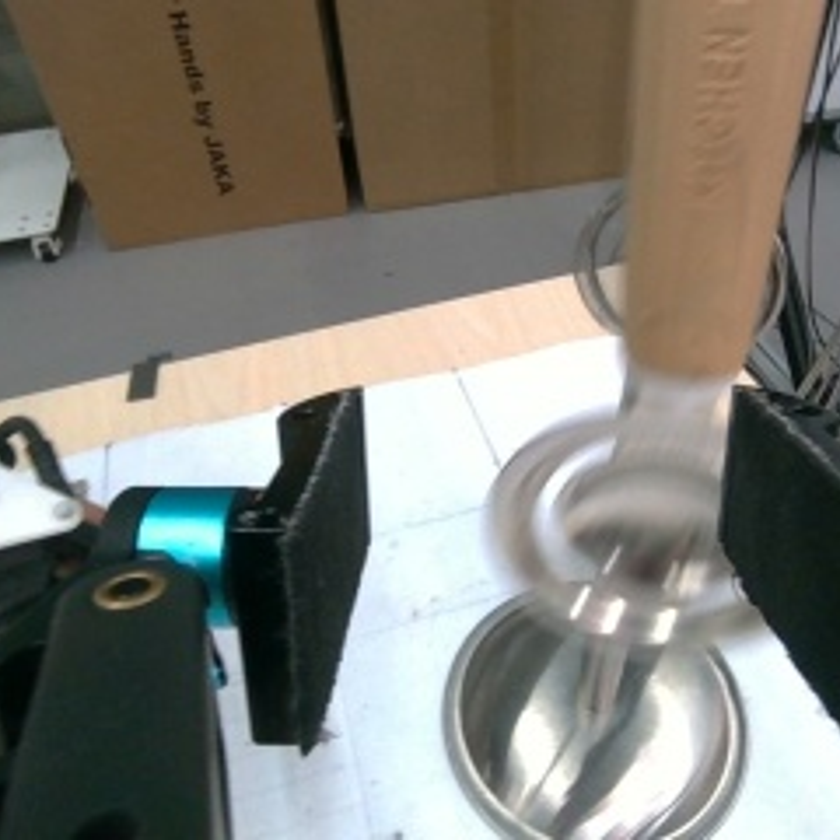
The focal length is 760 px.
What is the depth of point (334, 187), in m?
1.904
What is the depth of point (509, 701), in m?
0.376
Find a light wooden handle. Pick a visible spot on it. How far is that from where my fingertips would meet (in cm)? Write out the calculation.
Where the fingertips would meet: at (529, 476), depth ≈ 11.2 cm
Light wooden handle: at (722, 50), depth ≈ 15.5 cm
Forward = object depth - fingertip depth = 15.5 - 11.2 = 4.3 cm
Right of the fingertips ≈ 4.3 cm
Down from the fingertips ≈ -8.4 cm
Total distance = √(forward² + right² + down²) = √(4.3² + 4.3² + (-8.4)²) = 10.4 cm
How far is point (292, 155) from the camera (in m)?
1.825
